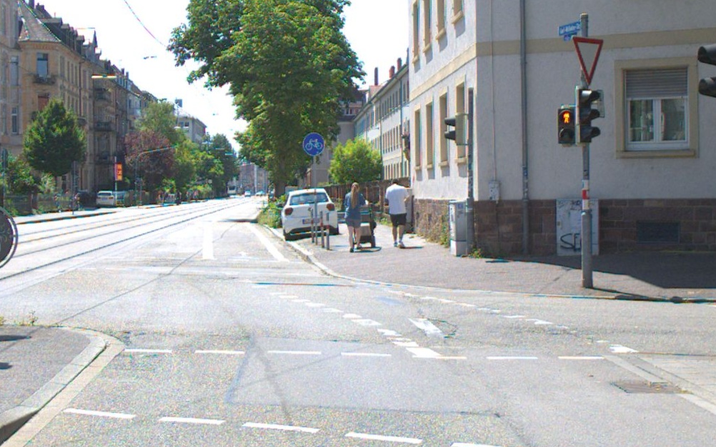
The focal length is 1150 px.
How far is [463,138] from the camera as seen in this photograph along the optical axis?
2612 cm

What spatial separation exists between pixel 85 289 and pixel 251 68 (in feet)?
115

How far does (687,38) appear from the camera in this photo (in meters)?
22.2

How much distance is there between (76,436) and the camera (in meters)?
7.11

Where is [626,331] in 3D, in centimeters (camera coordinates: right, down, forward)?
(290, 111, 1274)

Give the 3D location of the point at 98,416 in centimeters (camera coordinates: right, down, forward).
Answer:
(-177, 126, 783)

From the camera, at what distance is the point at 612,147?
22.8m

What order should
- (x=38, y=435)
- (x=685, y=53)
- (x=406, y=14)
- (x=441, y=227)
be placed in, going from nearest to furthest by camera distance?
1. (x=38, y=435)
2. (x=685, y=53)
3. (x=441, y=227)
4. (x=406, y=14)

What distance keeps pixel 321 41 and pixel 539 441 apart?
46847mm

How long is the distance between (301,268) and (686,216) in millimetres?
7730

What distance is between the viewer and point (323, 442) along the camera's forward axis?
728cm

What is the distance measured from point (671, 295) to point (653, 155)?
5696mm

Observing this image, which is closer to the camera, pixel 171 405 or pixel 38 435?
pixel 38 435

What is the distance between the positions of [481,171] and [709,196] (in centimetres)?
437

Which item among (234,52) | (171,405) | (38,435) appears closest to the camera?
(38,435)

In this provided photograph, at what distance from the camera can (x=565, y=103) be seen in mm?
23001

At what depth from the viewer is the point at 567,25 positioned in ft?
62.2

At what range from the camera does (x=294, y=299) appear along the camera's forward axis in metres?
16.1

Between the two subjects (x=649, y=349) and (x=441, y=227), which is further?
(x=441, y=227)

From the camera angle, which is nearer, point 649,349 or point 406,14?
point 649,349

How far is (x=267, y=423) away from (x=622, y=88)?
1646 centimetres

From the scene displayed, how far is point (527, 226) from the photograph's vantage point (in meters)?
23.1

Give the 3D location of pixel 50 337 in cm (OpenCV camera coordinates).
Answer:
(-306, 108, 1137)
